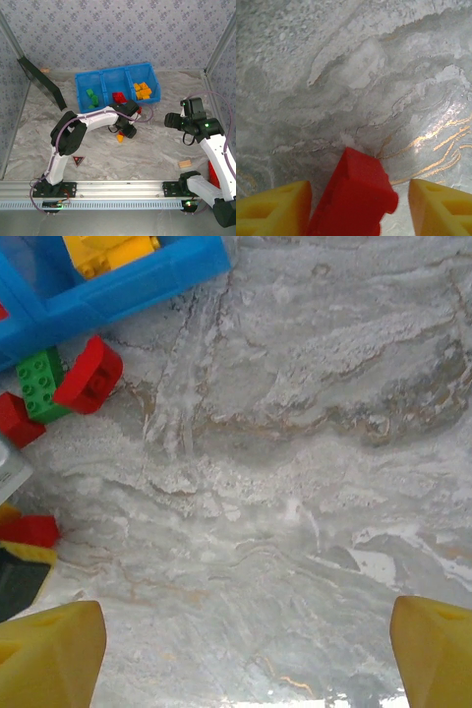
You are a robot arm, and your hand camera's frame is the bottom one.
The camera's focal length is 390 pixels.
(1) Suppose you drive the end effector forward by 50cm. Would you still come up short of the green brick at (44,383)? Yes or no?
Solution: No
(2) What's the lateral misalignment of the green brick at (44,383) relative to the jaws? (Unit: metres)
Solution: 0.168m to the left
